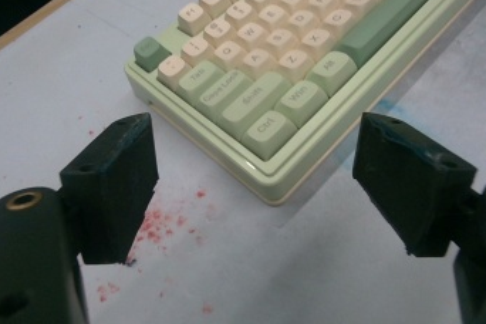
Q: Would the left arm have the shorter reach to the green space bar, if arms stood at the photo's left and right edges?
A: No
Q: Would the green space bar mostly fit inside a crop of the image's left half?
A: No
